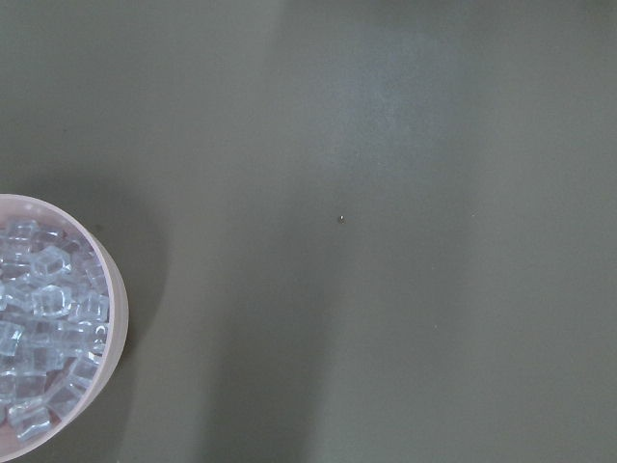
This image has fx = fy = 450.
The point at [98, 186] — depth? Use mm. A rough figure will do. 449 mm
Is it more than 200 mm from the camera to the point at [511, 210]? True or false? true
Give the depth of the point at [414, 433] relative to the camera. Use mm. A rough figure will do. 386 mm
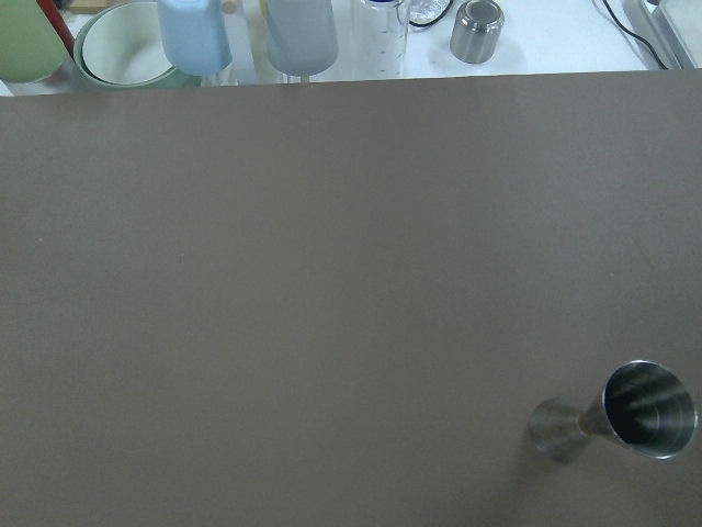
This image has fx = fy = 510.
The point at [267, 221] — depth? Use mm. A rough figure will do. 424 mm
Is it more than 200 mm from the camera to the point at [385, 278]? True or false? true
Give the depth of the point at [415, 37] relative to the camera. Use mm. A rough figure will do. 652 mm
